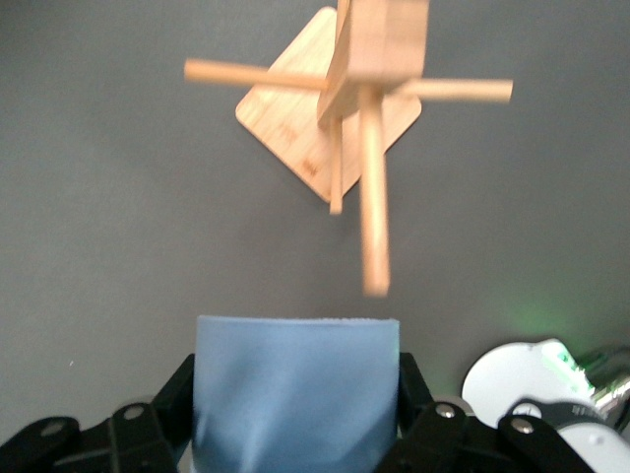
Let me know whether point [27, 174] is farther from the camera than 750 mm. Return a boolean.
False

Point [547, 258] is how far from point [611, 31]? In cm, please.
~28 cm

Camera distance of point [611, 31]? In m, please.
Its depth is about 0.44 m.

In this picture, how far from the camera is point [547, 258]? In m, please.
0.50 m from the camera.

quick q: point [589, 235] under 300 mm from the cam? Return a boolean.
False

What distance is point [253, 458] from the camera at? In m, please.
Its depth is about 0.10 m.

